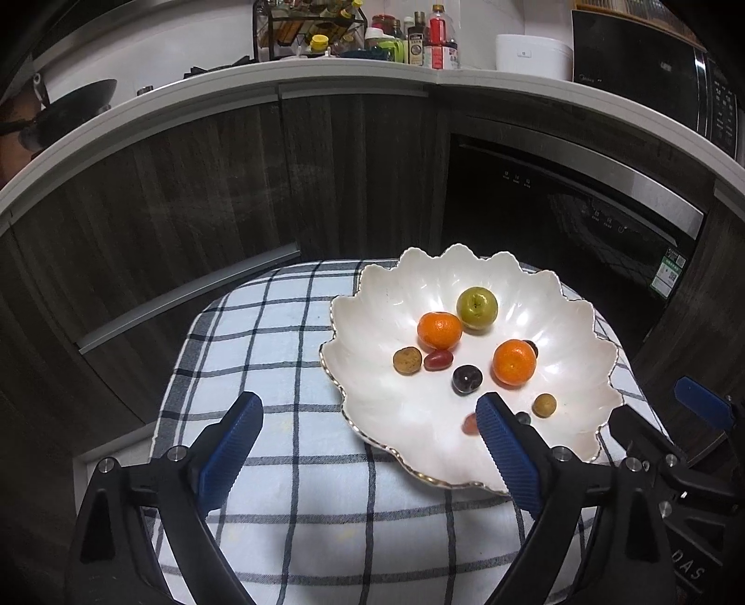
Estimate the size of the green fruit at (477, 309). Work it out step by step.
True size ~ 4.7 cm
Edge pixels: (477, 286), (477, 329)
Apparent size = 329 - 286 = 43 px
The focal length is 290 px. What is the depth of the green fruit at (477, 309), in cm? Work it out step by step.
Depth = focal length * true size / apparent size = 290 * 4.7 / 43 = 31.7 cm
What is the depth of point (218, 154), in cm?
39.5
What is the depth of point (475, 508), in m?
0.181
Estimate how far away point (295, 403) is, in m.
0.260
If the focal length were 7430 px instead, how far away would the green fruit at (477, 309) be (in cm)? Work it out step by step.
Depth = focal length * true size / apparent size = 7430 * 4.7 / 43 = 812.1 cm
